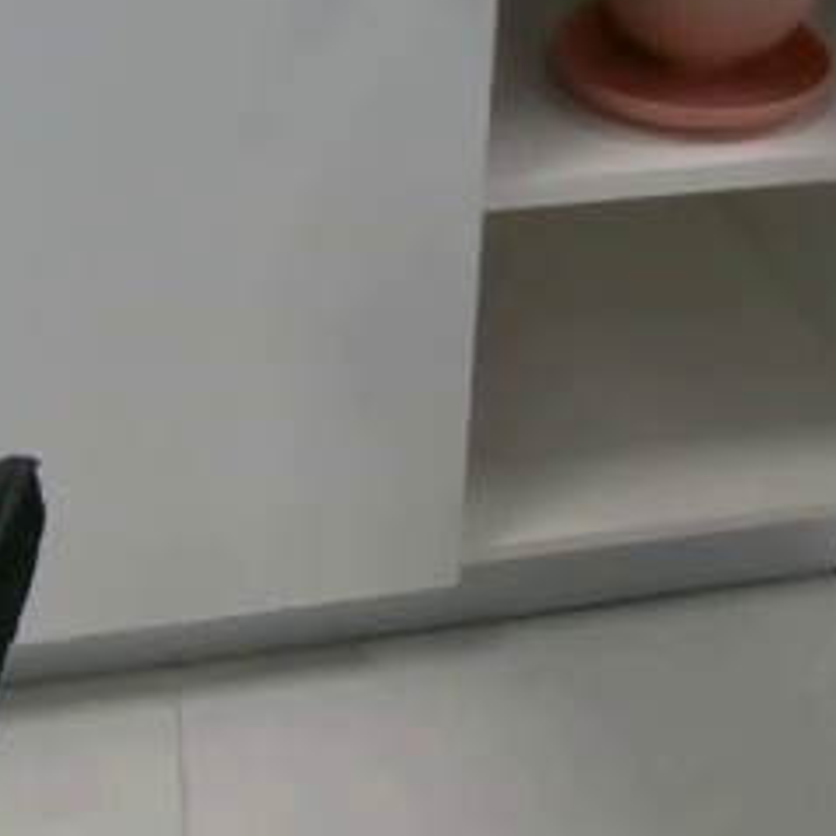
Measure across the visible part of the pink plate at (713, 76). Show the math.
True size ≈ 16.2 cm
Edge pixels: (555, 58), (826, 90)
Size in the image = √((826 − 555)² + (90 − 58)²) = 273 px
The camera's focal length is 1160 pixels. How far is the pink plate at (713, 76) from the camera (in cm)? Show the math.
Distance from the camera = focal length × true size / size in the image = 1160 × 16.2 / 273 = 68.8 cm
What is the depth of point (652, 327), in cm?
100.9
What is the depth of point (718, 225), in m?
1.095
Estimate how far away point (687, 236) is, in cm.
108.5
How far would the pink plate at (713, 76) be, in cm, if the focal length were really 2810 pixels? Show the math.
Distance from the camera = focal length × true size / size in the image = 2810 × 16.2 / 273 = 166.7 cm
